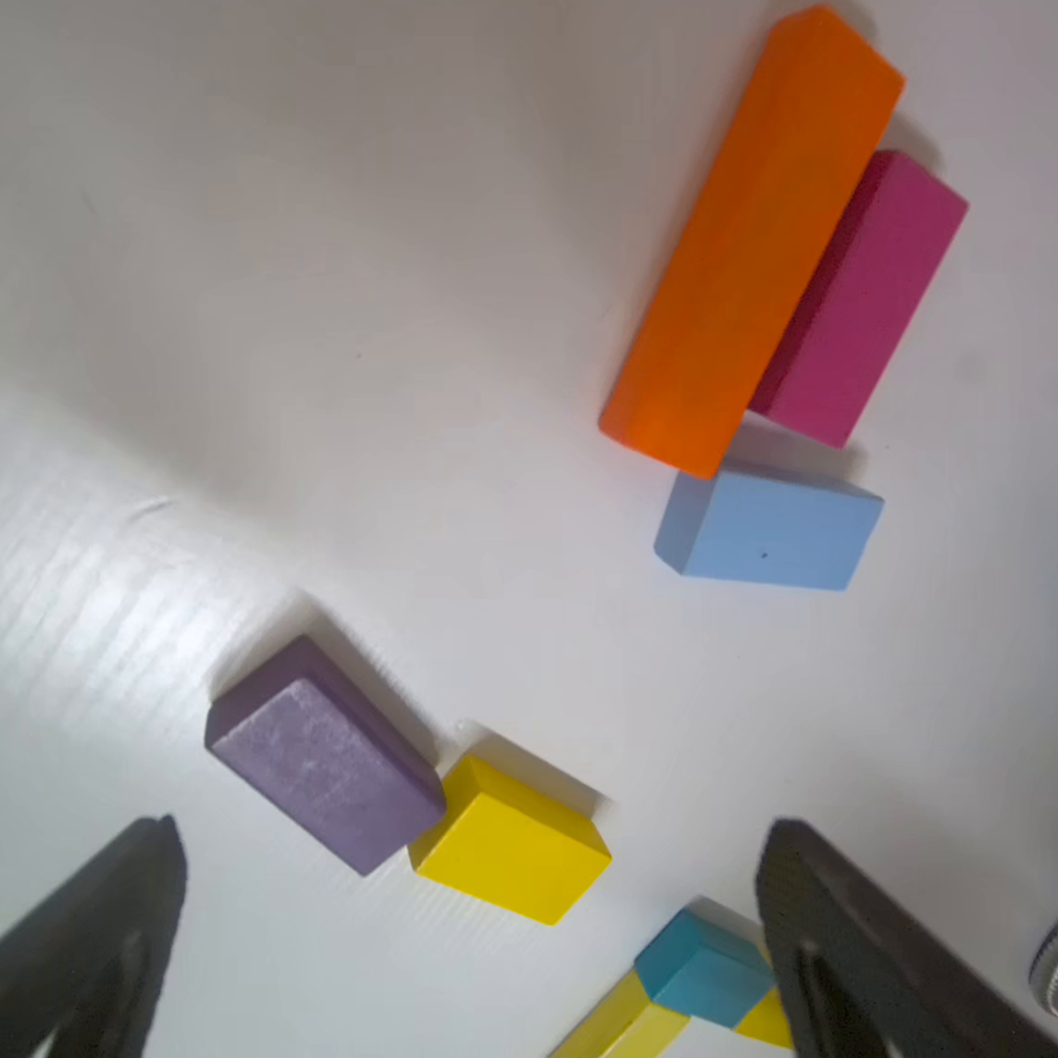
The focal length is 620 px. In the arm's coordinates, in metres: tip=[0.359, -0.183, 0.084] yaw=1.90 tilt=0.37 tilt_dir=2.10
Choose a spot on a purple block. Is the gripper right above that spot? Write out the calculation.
Purple block: pixel (298, 731)
Spot straight below the gripper: (376, 614)
Error right in the picture: about -0.022 m
Error up in the picture: about -0.019 m
Picture right, in the arm's axes = (cos(yaw), sin(yaw)) = (cos(1.90), sin(1.90)) = (-0.323, 0.946)
Picture up, in the arm's axes = (-sin(yaw), cos(yaw)) = (-0.946, -0.323)
Move = error right * picture right + error up * picture up = -0.022 * (-0.323, 0.946) + (-0.019) * (-0.946, -0.323) = (0.025, -0.015) m
Goal = tip + move = (0.359, -0.183) + (0.025, -0.015) = (0.384, -0.198) m
Distance to move = sqrt(0.025^2 + (-0.015)^2) = 0.029 m
Lined up (within 0.02 m)? 0.029 >= 0.02, so no
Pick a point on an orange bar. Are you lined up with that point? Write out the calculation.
Orange bar: pixel (822, 92)
Spot straight below the gripper: (376, 614)
Error right in the picture: about 0.095 m
Error up in the picture: about 0.106 m
Picture right, in the arm's axes = (cos(yaw), sin(yaw)) = (cos(1.90), sin(1.90)) = (-0.323, 0.946)
Picture up, in the arm's axes = (-sin(yaw), cos(yaw)) = (-0.946, -0.323)
Move = error right * picture right + error up * picture up = 0.095 * (-0.323, 0.946) + 0.106 * (-0.946, -0.323) = (-0.131, 0.056) m
Goal = tip + move = (0.359, -0.183) + (-0.131, 0.056) = (0.228, -0.127) m
Distance to move = sqrt((-0.131)^2 + 0.056^2) = 0.142 m
Lined up (within 0.02 m)? 0.142 >= 0.02, so no
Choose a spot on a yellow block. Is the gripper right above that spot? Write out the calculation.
Yellow block: pixel (514, 847)
Spot straight below the gripper: (376, 614)
Error right in the picture: about 0.031 m
Error up in the picture: about -0.070 m
Picture right, in the arm's axes = (cos(yaw), sin(yaw)) = (cos(1.90), sin(1.90)) = (-0.323, 0.946)
Picture up, in the arm's axes = (-sin(yaw), cos(yaw)) = (-0.946, -0.323)
Move = error right * picture right + error up * picture up = 0.031 * (-0.323, 0.946) + (-0.070) * (-0.946, -0.323) = (0.056, 0.052) m
Goal = tip + move = (0.359, -0.183) + (0.056, 0.052) = (0.415, -0.131) m
Distance to move = sqrt(0.056^2 + 0.052^2) = 0.076 m
Lined up (within 0.02 m)? 0.076 >= 0.02, so no
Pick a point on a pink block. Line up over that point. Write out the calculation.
Pink block: pixel (902, 215)
Spot straight below the gripper: (376, 614)
Error right in the picture: about 0.124 m
Error up in the picture: about 0.084 m
Picture right, in the arm's axes = (cos(yaw), sin(yaw)) = (cos(1.90), sin(1.90)) = (-0.323, 0.946)
Picture up, in the arm's axes = (-sin(yaw), cos(yaw)) = (-0.946, -0.323)
Move = error right * picture right + error up * picture up = 0.124 * (-0.323, 0.946) + 0.084 * (-0.946, -0.323) = (-0.120, 0.090) m
Goal = tip + move = (0.359, -0.183) + (-0.120, 0.090) = (0.239, -0.093) m
Distance to move = sqrt((-0.120)^2 + 0.090^2) = 0.150 m
Already lined up (within 0.02 m)? 0.150 >= 0.02, so no
